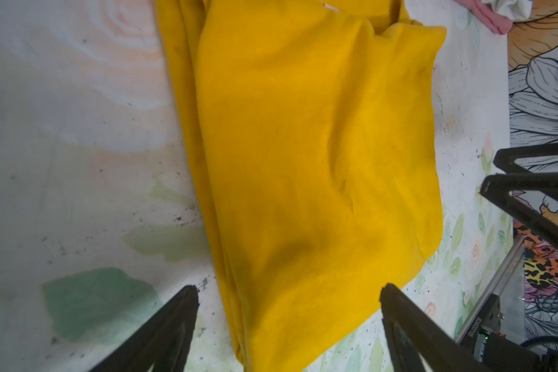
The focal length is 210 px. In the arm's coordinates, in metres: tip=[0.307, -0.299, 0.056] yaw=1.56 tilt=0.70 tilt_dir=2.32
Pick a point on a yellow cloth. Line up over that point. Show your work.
Yellow cloth: at (304, 81)
Going straight down, the gripper lands at: (276, 288)
Gap right in the image ≈ 0.023 m
Gap up in the image ≈ 0.103 m
Image right, in the arm's axes = (cos(yaw), sin(yaw)) = (cos(1.56), sin(1.56)) = (0.011, 1.000)
Image up, in the arm's axes = (-sin(yaw), cos(yaw)) = (-1.000, 0.011)
Move = gap right × image right + gap up × image up = 0.023 × (0.011, 1.000) + 0.103 × (-1.000, 0.011) = (-0.103, 0.024) m
Target = tip + move = (0.307, -0.299) + (-0.103, 0.024) = (0.204, -0.275) m
Length of the move = √((-0.103)² + 0.024²) = 0.106 m
Lined up before moving (within 0.02 m)? 0.106 ≥ 0.02, so no
